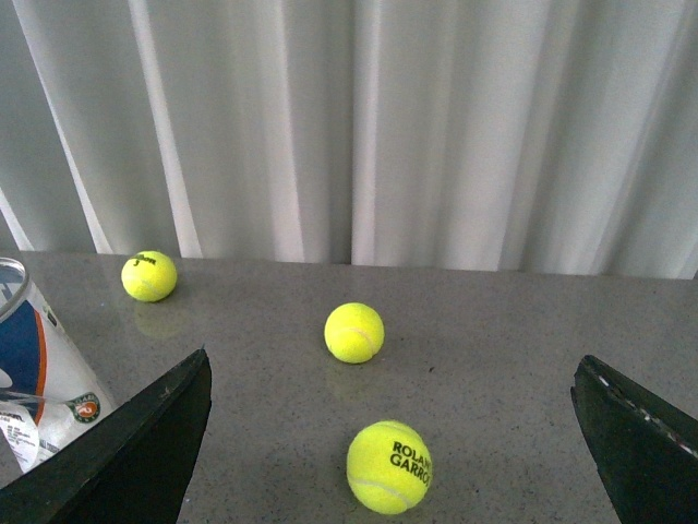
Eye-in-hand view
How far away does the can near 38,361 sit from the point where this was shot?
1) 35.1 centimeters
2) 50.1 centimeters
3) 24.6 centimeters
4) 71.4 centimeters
3)
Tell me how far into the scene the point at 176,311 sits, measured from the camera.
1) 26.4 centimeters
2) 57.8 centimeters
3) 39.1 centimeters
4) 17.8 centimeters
2)
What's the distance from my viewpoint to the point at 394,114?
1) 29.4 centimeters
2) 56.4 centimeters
2)
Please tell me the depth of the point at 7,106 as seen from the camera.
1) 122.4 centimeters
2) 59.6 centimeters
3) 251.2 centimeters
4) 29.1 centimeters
2)
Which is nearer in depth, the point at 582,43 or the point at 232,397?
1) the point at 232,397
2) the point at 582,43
1)
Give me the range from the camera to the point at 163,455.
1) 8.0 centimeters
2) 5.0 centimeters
1)
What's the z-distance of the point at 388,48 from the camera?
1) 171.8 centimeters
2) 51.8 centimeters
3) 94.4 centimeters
2)
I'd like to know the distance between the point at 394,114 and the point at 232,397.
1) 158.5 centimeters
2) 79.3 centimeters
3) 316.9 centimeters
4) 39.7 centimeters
4)
